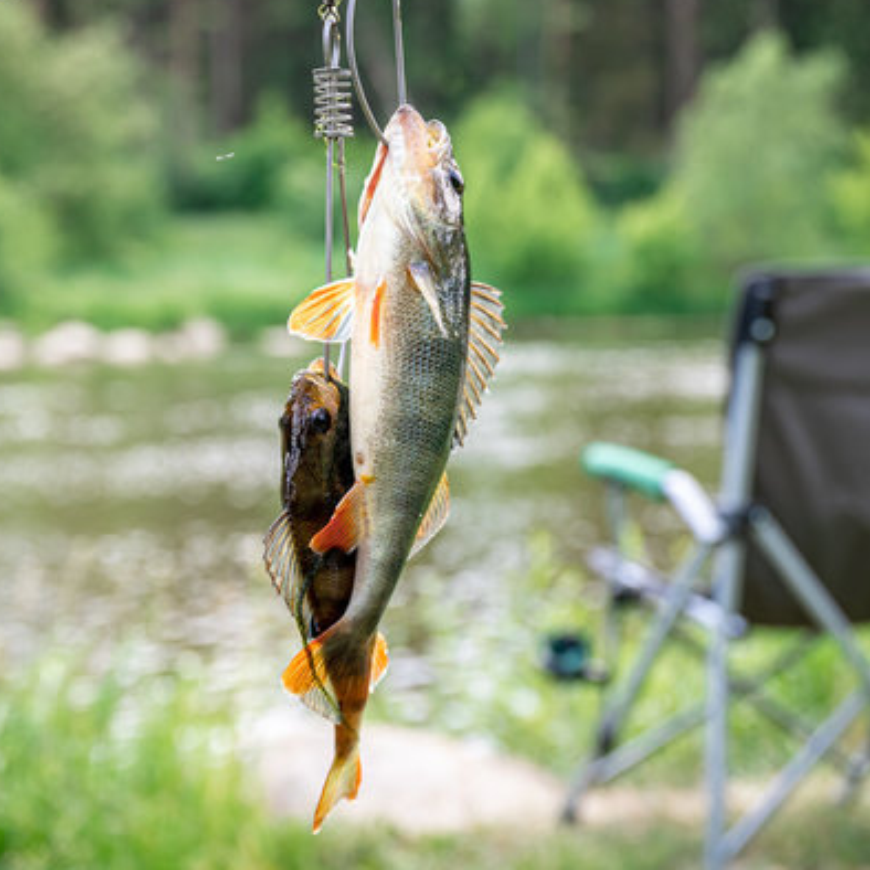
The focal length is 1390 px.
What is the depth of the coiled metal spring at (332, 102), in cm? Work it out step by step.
Edges: (331, 67), (334, 139)
Physical size ≈ 3.9 cm
Size in pixels = √((334 − 331)² + (139 − 67)²) = 72 px
Distance = focal length × physical size / size in pixels = 1390 × 3.9 / 72 = 75.3 cm
